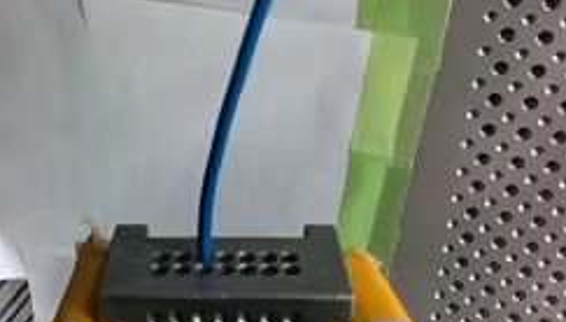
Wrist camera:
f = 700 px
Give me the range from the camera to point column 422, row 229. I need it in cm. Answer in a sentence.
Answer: Measured from the camera, point column 422, row 229 is 48.5 cm away.
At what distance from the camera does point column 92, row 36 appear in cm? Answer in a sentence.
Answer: The estimated depth of point column 92, row 36 from the camera is 46.9 cm.
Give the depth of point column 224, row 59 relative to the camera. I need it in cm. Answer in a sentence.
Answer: The camera is separated from point column 224, row 59 by 45.6 cm.
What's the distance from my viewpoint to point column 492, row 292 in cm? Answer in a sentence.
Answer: The distance between the camera and point column 492, row 292 comes out to 50.1 cm.
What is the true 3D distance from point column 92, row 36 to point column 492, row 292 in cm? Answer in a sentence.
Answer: Point column 92, row 36 and point column 492, row 292 sit about 32.7 cm from each other.
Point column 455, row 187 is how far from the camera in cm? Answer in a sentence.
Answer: From the viewpoint of this photo, point column 455, row 187 is 46.6 cm away.
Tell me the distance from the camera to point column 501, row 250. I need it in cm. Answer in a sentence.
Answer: From the look of it, point column 501, row 250 is 48.1 cm from the camera.
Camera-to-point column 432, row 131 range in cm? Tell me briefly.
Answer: The camera depth at point column 432, row 131 is 45.0 cm.
